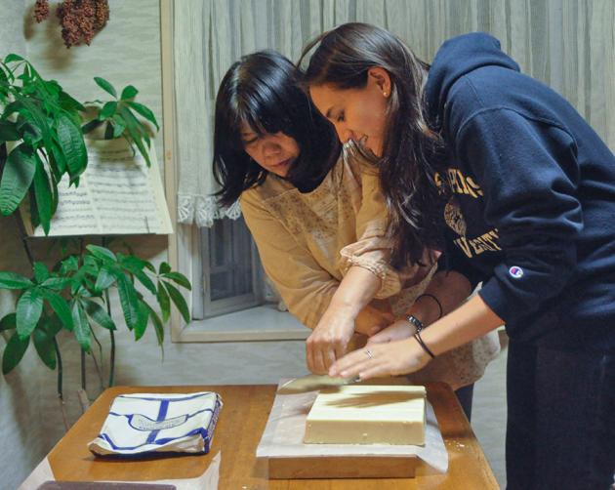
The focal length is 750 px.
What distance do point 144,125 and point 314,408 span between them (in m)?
1.75

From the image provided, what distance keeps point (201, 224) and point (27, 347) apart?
734 mm

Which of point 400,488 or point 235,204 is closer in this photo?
point 400,488

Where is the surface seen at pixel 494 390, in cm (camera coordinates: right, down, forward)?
(69, 54, 277)

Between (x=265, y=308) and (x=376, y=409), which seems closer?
(x=376, y=409)

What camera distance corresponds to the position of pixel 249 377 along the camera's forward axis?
277cm

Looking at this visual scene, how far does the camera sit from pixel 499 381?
2.77 meters

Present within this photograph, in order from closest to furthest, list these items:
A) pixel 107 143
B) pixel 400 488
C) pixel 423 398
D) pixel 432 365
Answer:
1. pixel 400 488
2. pixel 423 398
3. pixel 432 365
4. pixel 107 143

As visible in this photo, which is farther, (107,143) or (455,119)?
(107,143)

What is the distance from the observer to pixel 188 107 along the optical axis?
2666 mm

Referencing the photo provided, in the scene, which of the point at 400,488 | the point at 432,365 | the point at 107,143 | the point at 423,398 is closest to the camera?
the point at 400,488

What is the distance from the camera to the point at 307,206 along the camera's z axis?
5.47 ft

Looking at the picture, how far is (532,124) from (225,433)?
0.71 m

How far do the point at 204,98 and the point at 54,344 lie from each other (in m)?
0.99

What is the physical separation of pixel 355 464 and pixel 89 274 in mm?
1632

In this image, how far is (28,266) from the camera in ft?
8.90

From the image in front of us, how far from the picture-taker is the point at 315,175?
1594 millimetres

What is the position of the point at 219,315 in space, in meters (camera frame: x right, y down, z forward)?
(-0.34, 0.28, 2.93)

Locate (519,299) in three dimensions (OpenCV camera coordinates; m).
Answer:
(0.32, 0.08, 1.14)

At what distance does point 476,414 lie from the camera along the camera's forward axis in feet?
9.12

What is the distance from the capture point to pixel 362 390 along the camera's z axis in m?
1.31

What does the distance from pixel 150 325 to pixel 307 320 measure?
123 cm

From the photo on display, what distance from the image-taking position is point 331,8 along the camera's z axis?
2641 millimetres
